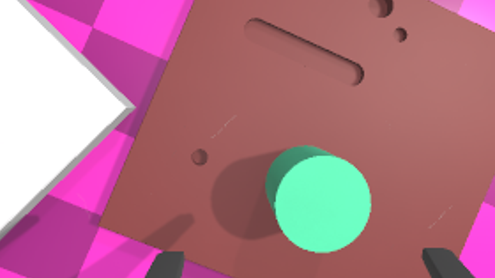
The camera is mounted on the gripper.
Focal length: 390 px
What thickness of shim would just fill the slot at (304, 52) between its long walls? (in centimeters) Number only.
1.3
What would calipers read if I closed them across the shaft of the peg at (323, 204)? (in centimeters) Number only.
4.2
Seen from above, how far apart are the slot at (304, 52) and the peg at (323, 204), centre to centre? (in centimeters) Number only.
7.1
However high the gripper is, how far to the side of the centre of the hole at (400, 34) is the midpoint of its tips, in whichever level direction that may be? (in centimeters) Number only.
10.8
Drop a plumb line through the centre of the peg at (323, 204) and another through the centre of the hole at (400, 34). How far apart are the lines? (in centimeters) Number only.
9.7
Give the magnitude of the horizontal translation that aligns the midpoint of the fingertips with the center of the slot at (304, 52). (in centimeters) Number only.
7.1
